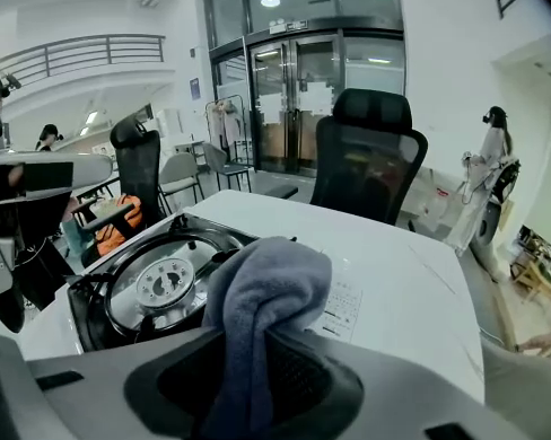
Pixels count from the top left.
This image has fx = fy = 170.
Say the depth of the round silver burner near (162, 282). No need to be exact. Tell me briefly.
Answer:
149 mm or so.
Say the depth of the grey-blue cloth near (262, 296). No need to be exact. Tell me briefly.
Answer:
96 mm or so.
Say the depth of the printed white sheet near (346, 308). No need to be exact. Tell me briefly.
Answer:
213 mm or so.
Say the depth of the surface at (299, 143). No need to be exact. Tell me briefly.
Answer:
3068 mm or so.
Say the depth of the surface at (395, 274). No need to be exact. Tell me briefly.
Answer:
266 mm or so.
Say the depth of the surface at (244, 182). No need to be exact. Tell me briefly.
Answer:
2974 mm or so.
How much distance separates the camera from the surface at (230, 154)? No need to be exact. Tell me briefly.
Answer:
It's about 3668 mm away.
